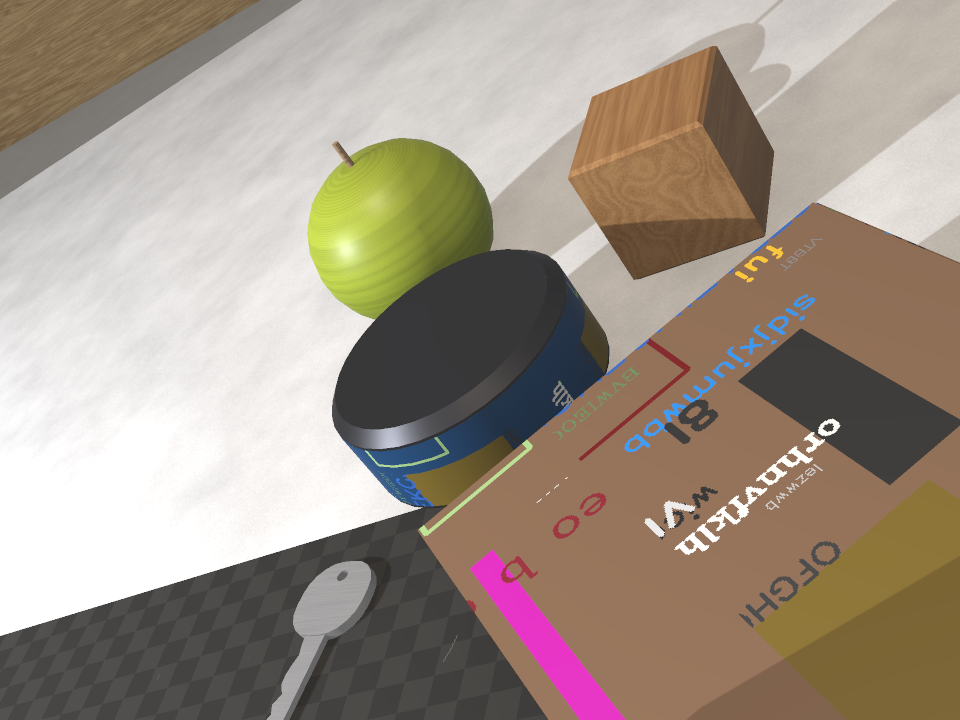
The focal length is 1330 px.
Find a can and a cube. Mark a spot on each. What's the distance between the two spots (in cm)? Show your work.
Can: pixel (466, 372), depth ≈ 38.1 cm
Cube: pixel (674, 165), depth ≈ 40.2 cm
Gap across the image ≈ 8.9 cm
Depth gap = 40.2 - 38.1 = 2.1 cm
Distance = √(gap across the image² + depth gap²) = √(8.9² + 2.1²) = 9.1 cm
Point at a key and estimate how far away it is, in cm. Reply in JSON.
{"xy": [323, 623], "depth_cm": 38.8}
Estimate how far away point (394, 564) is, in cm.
39.5
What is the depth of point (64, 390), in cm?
65.3
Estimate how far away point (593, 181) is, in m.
0.413
